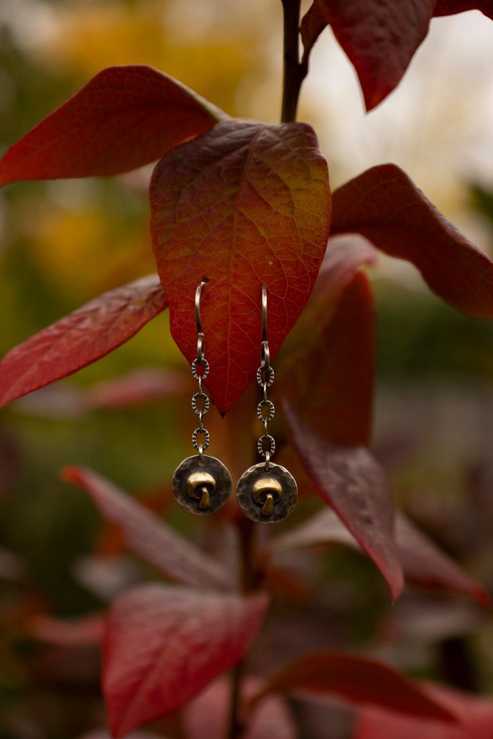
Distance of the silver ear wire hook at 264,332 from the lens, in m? 0.224 m.
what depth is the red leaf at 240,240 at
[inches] 8.9 in.
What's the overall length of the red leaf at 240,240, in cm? 5.7 cm.
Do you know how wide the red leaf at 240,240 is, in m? 0.034 m.
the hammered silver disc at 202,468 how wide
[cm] 1.3 cm.
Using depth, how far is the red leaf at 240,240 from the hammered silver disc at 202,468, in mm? 54 mm.
